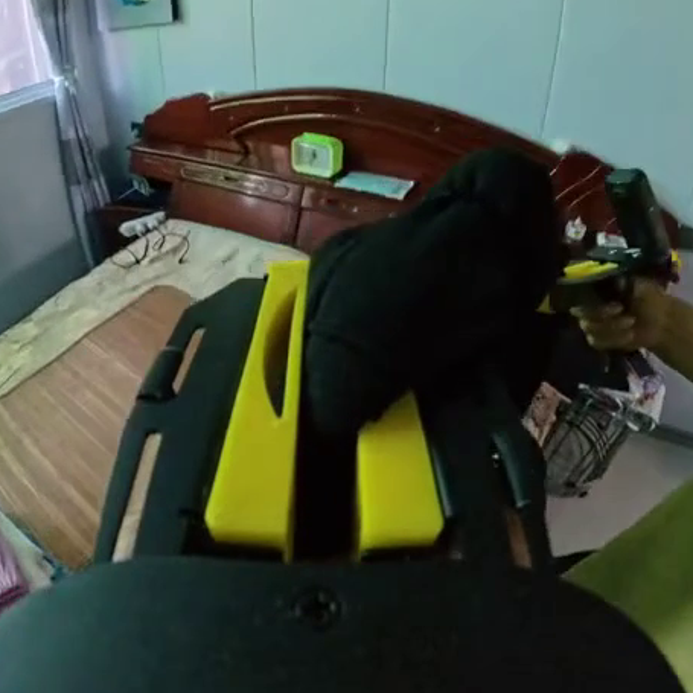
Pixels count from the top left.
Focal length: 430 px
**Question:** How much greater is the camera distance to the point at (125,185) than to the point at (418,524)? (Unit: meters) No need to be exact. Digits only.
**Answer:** 2.0

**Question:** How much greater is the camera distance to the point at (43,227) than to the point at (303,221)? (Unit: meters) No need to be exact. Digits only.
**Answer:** 0.3

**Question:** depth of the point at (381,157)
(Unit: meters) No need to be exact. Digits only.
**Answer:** 1.4

